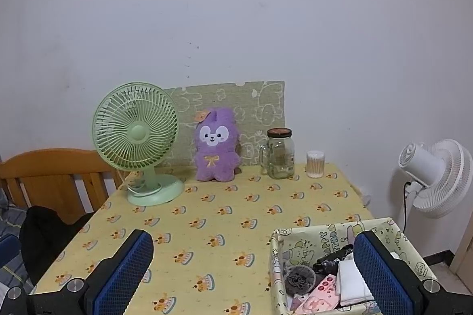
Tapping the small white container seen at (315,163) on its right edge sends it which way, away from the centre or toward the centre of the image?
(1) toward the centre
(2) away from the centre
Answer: 1
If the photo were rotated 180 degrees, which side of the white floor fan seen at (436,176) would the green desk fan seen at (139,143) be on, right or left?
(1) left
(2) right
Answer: 2
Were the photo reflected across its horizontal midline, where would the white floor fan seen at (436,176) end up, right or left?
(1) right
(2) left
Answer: 1
